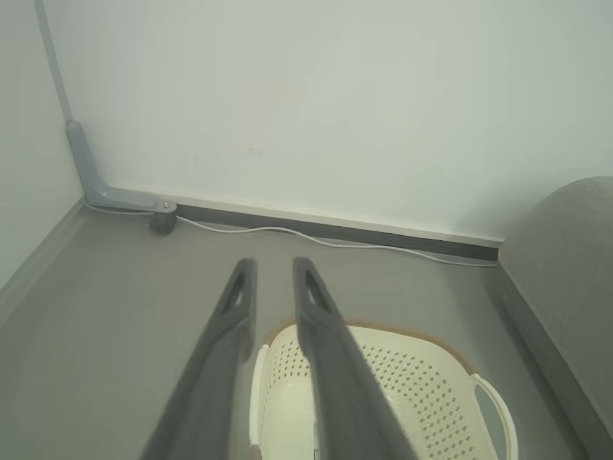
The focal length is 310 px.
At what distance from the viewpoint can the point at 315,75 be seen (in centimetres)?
59.9

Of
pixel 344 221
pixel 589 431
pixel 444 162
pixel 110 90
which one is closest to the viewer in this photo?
pixel 589 431

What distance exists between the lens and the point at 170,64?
1.892 ft

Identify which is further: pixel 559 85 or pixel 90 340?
pixel 559 85

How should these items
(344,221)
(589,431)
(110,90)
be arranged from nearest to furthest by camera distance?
(589,431) < (110,90) < (344,221)

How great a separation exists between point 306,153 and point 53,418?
65.9 centimetres

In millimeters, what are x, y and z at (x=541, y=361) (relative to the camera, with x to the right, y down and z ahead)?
(443, 248, 594)

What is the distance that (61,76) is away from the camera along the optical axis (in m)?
0.561

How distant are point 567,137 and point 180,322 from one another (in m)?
0.878

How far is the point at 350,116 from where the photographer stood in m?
0.652

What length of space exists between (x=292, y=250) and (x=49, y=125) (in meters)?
0.568

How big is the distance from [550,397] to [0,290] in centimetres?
101.8

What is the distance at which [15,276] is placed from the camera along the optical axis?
49.7 cm

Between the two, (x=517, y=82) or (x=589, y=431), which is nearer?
(x=589, y=431)

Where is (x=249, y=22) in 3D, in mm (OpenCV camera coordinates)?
(-98, -361, 541)

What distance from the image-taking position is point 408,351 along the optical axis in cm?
48.1

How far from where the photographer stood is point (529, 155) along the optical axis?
709mm

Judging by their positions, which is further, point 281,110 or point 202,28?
point 281,110

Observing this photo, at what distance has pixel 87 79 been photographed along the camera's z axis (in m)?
0.585

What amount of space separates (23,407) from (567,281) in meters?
0.905

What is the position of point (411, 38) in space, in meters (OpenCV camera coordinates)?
(0.183, -0.335, 0.564)

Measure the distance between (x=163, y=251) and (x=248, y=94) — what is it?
1.299 ft

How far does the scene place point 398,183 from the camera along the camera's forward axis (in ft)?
2.475
